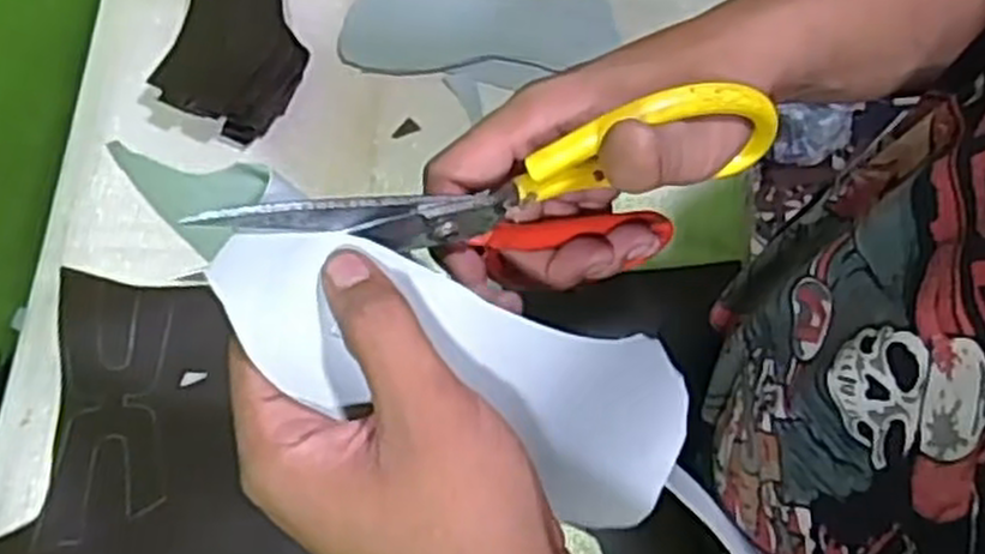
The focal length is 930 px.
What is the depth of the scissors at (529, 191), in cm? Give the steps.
Opposite edges: (228, 236), (762, 93)
Actual span across the line of sight ≈ 19.6 cm
Apparent span = sqrt((762 - 228)^2 + (236 - 93)^2) = 553 px
Depth = focal length * actual span / apparent span = 930 * 19.6 / 553 = 33.0 cm
